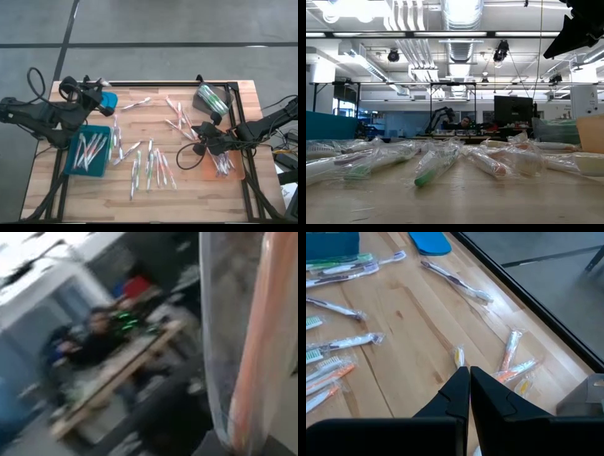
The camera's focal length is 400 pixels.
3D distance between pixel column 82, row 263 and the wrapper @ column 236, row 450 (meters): 4.32
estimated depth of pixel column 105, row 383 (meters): 2.92
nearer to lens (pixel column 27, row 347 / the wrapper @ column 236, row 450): wrapper @ column 236, row 450
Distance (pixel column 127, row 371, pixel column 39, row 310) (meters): 1.74
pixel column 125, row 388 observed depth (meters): 3.20
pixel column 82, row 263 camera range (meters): 4.27
